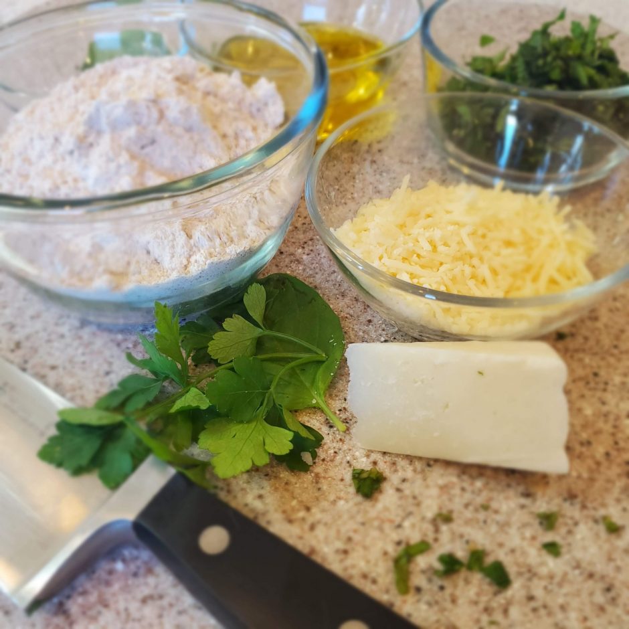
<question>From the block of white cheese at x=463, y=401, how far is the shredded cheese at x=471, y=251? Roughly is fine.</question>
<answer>Best guess: 0.07 meters.</answer>
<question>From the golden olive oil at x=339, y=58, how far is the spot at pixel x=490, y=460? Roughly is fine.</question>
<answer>Best guess: 0.27 meters.</answer>
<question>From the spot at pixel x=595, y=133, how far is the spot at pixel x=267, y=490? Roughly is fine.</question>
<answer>Best guess: 0.23 meters.</answer>
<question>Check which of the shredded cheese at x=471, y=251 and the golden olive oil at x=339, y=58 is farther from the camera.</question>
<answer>The golden olive oil is the farther one.</answer>
